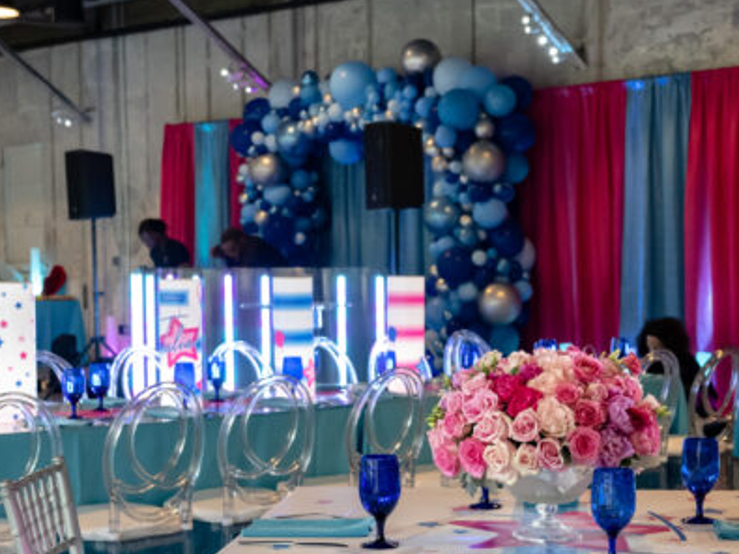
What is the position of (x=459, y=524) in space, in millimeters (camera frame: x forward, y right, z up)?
(3334, 196, -542)

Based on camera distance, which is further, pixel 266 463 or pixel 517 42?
pixel 517 42

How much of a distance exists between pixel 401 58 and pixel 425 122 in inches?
61.0

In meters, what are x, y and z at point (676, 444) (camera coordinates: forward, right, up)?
(6.42, 1.30, -0.71)

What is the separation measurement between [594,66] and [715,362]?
191 inches

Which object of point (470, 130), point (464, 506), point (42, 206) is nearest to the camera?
point (464, 506)

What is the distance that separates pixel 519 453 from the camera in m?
2.98

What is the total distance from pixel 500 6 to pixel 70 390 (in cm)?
698

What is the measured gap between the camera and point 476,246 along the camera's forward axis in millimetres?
11142

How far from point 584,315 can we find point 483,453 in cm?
841

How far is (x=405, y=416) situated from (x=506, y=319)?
4.62 metres

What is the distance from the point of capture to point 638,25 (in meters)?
11.0

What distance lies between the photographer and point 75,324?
44.0ft

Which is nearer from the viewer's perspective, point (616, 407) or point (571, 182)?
point (616, 407)

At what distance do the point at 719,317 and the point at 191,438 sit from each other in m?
5.74

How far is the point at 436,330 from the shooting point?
1133 centimetres

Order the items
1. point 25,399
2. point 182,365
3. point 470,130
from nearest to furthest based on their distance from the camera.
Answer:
1. point 25,399
2. point 182,365
3. point 470,130

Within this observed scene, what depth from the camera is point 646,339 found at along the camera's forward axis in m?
7.28

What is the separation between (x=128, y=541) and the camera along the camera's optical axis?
196 inches

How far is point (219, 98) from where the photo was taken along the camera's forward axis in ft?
48.8

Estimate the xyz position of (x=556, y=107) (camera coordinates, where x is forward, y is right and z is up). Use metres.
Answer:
(11.46, 1.39, 1.25)

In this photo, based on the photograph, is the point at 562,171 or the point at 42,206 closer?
the point at 562,171

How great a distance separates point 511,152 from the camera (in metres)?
11.3
